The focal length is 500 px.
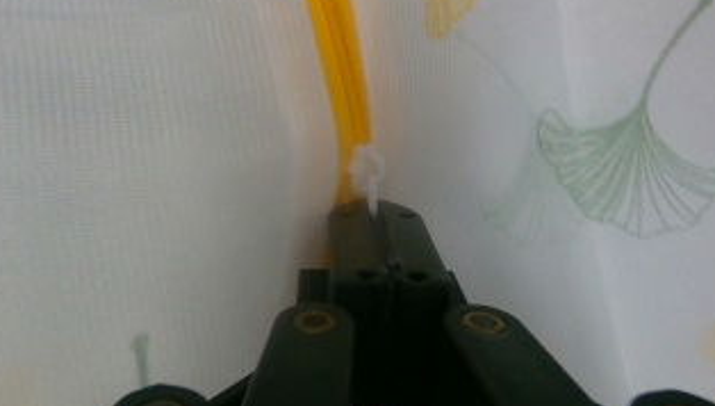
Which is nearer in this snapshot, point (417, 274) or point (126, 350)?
point (417, 274)

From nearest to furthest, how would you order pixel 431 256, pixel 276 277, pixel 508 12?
pixel 431 256 < pixel 276 277 < pixel 508 12

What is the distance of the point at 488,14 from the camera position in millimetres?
144

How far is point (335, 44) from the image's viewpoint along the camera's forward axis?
11.1 cm

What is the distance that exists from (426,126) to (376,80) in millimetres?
20

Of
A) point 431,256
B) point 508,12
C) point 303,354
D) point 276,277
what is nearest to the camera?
point 303,354

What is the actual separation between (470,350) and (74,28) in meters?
0.115

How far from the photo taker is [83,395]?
0.352 ft

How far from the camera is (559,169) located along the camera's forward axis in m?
0.145

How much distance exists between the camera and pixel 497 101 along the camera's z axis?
0.144 m

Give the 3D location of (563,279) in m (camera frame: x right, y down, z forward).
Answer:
(0.057, 0.021, 0.140)

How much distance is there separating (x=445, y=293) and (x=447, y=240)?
0.183ft

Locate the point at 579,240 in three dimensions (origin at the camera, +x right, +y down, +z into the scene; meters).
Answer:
(0.062, 0.011, 0.143)

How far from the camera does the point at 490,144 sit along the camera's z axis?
0.467ft

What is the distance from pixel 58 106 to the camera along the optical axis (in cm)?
11.4

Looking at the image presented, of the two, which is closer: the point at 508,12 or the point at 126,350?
the point at 126,350

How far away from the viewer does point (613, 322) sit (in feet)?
0.468

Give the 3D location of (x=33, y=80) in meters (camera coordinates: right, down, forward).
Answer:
(-0.077, -0.029, 0.113)

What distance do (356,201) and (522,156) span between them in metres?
0.056

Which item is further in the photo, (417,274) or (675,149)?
(675,149)

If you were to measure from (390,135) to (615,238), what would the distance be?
7.3cm

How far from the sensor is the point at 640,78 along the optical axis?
0.508 feet

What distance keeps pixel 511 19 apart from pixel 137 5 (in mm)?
101
